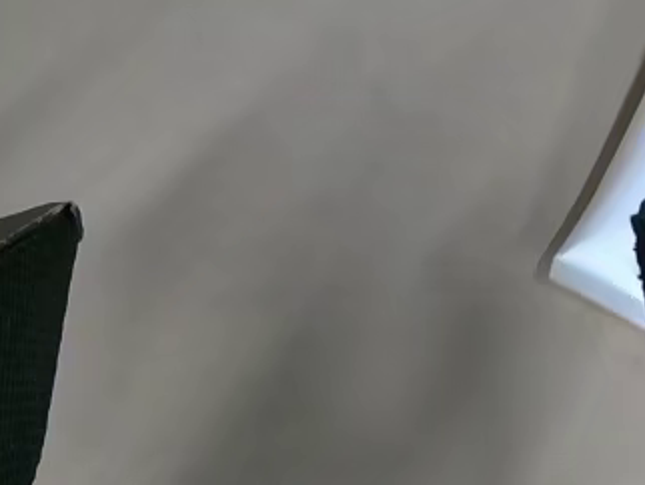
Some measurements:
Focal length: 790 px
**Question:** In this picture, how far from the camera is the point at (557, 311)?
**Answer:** Somewhere near 19.2 cm.

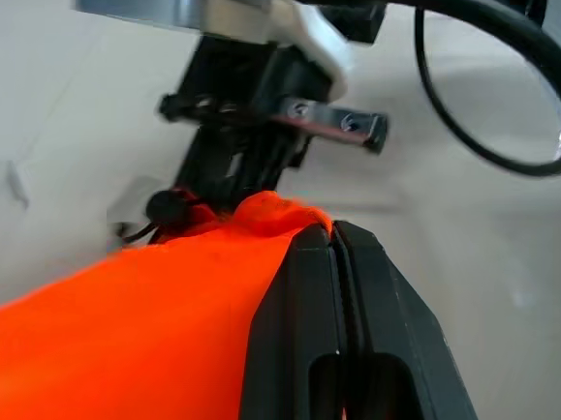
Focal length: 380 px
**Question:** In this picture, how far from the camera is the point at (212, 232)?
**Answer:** Somewhere near 14.4 cm.

